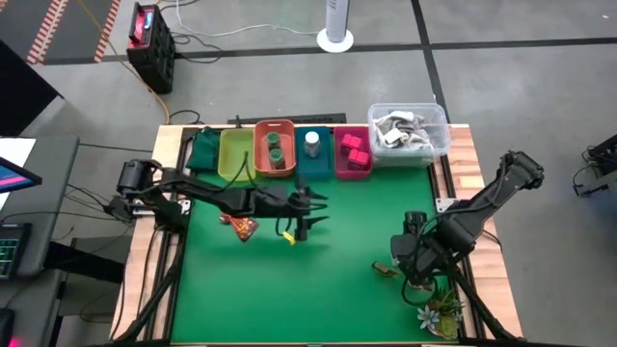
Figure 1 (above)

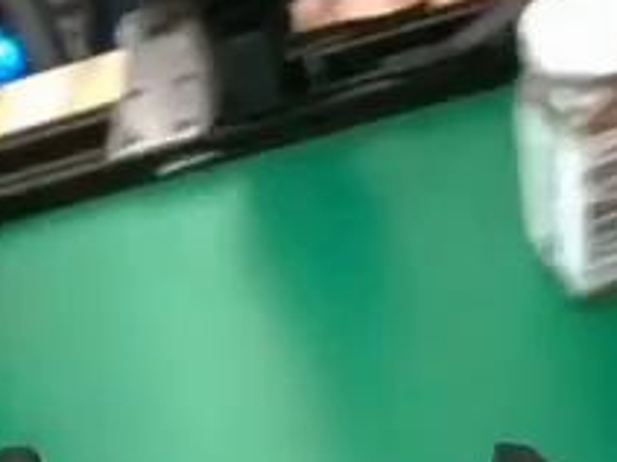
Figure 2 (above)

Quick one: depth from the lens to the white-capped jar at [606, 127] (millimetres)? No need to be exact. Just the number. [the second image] 334
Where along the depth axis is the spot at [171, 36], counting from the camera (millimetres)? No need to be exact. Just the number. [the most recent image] 636
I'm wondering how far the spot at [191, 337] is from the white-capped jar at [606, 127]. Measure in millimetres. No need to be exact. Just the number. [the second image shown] 188
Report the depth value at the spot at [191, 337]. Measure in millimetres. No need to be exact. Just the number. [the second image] 416
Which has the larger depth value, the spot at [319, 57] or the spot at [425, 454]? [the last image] spot at [319, 57]
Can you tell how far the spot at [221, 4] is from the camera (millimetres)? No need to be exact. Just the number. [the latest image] 477
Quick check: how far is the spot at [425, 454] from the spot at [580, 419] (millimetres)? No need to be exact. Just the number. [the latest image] 54
